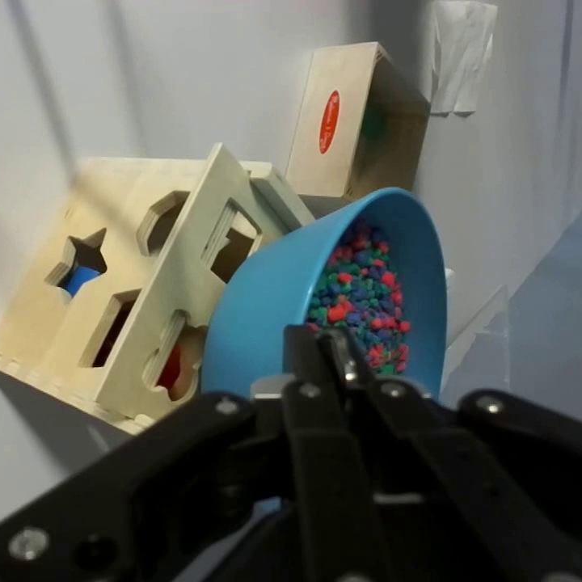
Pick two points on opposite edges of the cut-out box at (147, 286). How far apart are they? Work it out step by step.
Physical size: about 13.3 cm
Edges: (83, 410), (221, 146)
Size in pixels = sqrt((221 - 83)^2 + (410 - 146)^2) = 298 px
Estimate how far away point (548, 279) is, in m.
1.193
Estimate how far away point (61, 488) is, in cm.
9.7
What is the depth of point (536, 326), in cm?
104.6
